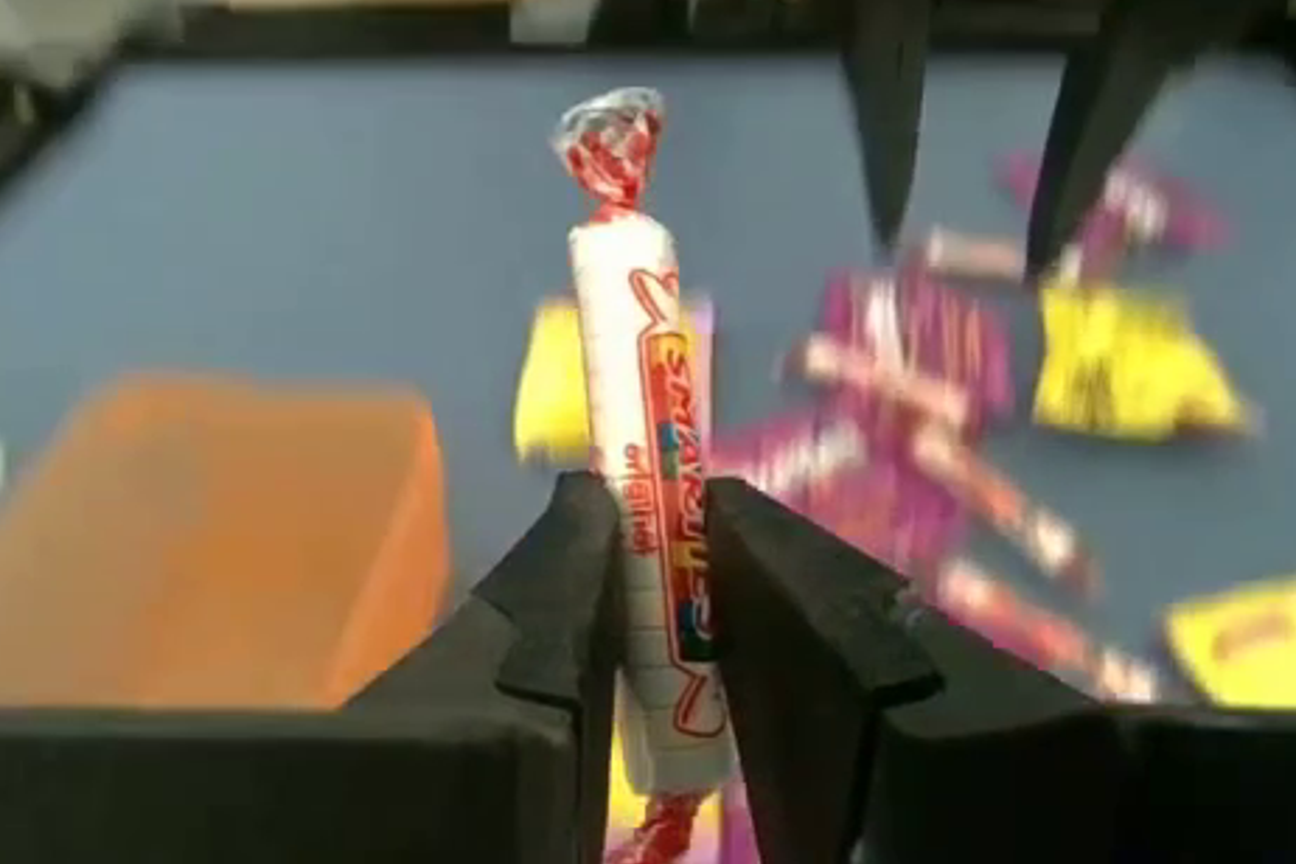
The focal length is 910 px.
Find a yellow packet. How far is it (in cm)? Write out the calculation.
Position in the image: (1131, 385)
Endpoints: (1043, 359), (1223, 370)
Span in the image = √((1223 − 1043)² + (370 − 359)²) = 180 px
Actual span ≈ 6.4 cm
Depth = focal length × actual span / span in the image = 910 × 6.4 / 180 = 32.4 cm
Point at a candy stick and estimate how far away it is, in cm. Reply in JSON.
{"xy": [1036, 531], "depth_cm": 30.0}
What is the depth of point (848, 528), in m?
0.313
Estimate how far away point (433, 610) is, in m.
0.301
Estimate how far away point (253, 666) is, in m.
0.301
